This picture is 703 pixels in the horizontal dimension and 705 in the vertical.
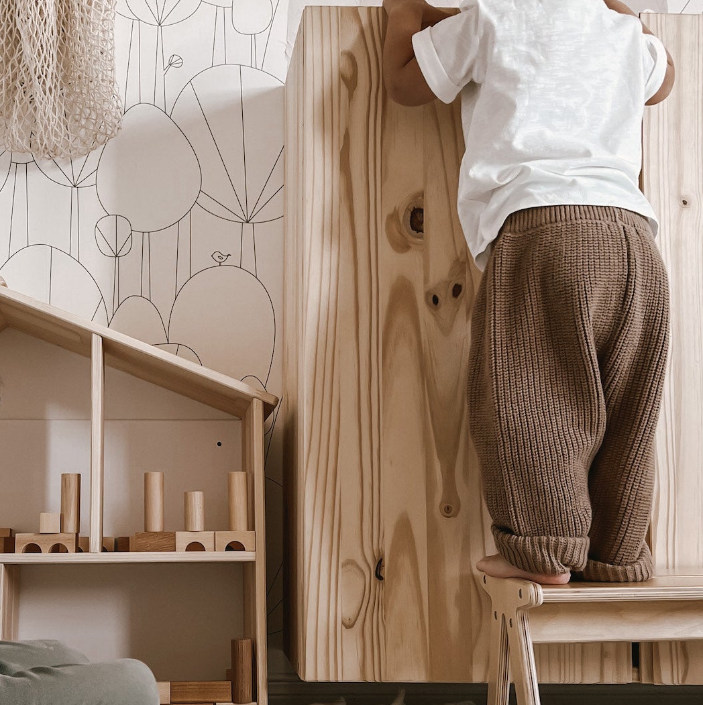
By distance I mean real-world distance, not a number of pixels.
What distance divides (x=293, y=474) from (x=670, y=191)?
67cm

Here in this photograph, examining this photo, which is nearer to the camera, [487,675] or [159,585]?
[487,675]

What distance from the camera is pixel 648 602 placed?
1033 mm

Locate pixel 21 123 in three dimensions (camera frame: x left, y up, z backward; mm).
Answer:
(544, 378, -1509)

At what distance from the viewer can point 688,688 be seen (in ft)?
4.92

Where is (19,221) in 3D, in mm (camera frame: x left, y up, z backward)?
(555, 220, -1528)

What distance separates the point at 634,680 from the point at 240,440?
0.69m

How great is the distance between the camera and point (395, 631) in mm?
1198

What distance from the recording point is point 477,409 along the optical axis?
1.11 m

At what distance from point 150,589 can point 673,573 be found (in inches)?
30.7

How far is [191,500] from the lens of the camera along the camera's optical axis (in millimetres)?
1297

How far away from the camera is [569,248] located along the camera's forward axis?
3.49 feet

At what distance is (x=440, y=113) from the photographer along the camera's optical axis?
1.28 metres

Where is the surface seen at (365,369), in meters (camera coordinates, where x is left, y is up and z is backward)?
(-0.02, -0.02, -1.24)

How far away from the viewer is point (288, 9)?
162 centimetres

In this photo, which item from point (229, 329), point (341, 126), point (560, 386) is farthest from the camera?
point (229, 329)

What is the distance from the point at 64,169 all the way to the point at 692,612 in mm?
1169

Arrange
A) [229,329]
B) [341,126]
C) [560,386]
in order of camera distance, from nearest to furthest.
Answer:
[560,386]
[341,126]
[229,329]

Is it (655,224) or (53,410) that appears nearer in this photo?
(655,224)

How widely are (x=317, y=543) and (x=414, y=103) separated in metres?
0.59

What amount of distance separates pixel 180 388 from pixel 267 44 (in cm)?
63

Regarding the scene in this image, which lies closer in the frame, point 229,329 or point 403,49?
point 403,49

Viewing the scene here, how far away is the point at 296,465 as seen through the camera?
4.29 feet
